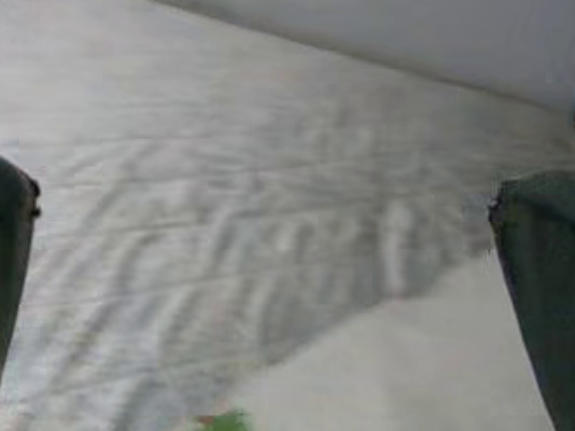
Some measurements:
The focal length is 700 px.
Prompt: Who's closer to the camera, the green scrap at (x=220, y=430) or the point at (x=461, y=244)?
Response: The green scrap at (x=220, y=430).

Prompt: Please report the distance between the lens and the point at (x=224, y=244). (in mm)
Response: ~780 mm.

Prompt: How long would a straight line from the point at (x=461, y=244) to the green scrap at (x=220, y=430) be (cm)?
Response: ~54.5 cm.

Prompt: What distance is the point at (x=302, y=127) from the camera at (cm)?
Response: ~106.3 cm.

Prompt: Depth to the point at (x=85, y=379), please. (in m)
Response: ~0.581 m.

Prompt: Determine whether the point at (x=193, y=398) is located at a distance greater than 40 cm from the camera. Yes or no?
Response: Yes.

